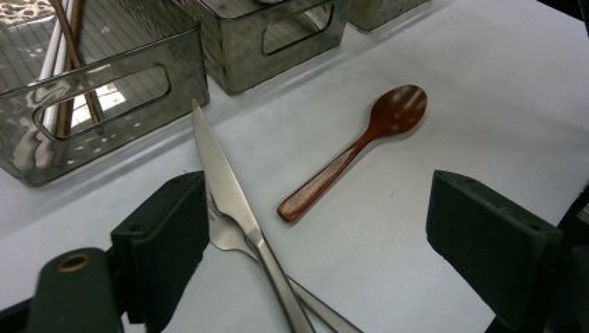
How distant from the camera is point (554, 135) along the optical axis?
29.6 cm

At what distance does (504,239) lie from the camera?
69 mm

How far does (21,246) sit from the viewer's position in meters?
0.191

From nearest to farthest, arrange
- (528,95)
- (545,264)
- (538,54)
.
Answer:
(545,264), (528,95), (538,54)

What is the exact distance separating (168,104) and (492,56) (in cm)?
36.6

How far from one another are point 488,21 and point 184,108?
40.9cm

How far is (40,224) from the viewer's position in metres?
0.200

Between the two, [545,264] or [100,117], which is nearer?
[545,264]

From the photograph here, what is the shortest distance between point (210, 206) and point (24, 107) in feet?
0.394

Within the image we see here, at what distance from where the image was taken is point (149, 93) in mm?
269

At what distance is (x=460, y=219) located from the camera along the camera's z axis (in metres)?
0.082

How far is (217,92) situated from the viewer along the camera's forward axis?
0.280m

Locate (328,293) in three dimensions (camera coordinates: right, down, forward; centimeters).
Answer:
(2.2, 8.2, 19.5)

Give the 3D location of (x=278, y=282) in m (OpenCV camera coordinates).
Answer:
(-0.010, 0.072, 0.187)

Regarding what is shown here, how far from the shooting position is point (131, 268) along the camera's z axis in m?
0.063

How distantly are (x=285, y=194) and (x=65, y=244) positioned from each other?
149mm

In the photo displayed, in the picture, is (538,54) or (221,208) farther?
(538,54)

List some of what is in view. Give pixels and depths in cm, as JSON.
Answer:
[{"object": "knife", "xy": [227, 183], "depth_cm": 21.3}, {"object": "fork", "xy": [227, 235], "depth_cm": 20.8}]
